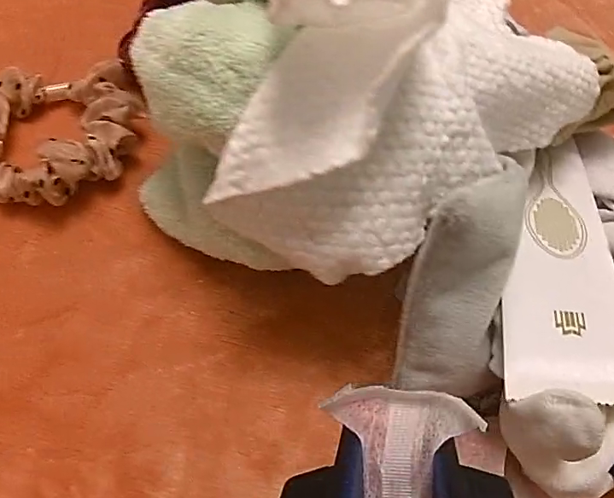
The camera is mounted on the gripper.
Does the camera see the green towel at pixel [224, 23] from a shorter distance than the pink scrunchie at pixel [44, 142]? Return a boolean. true
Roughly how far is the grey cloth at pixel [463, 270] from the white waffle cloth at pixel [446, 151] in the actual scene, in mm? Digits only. 32
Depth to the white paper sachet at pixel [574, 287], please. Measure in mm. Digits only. 150
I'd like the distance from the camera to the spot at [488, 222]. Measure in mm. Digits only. 126
